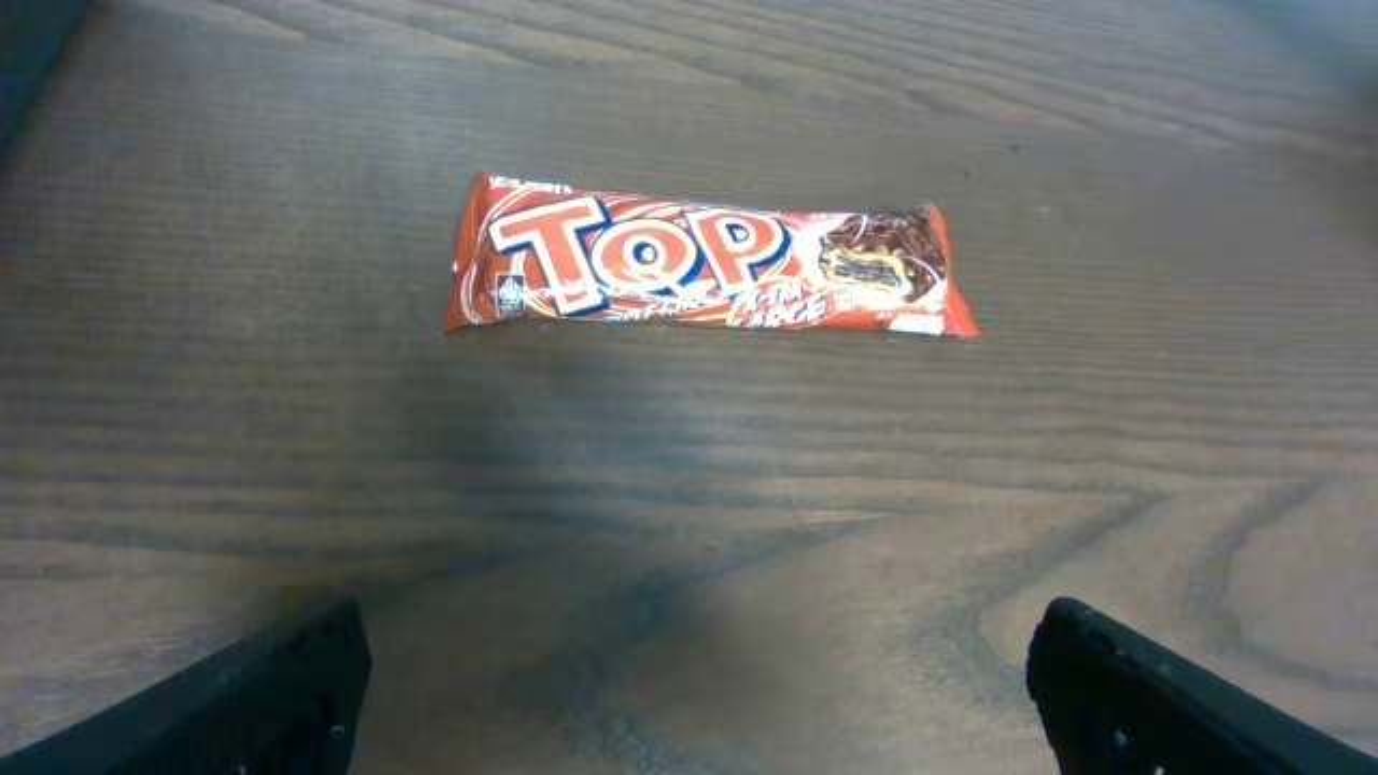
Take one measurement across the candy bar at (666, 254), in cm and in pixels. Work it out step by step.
Actual size ≈ 16.9 cm
Opposite edges: (458, 252), (951, 258)
Size in pixels = √((951 − 458)² + (258 − 252)²) = 493 px
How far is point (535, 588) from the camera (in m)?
0.179
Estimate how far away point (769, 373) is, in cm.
22.7
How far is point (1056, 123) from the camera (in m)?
0.333
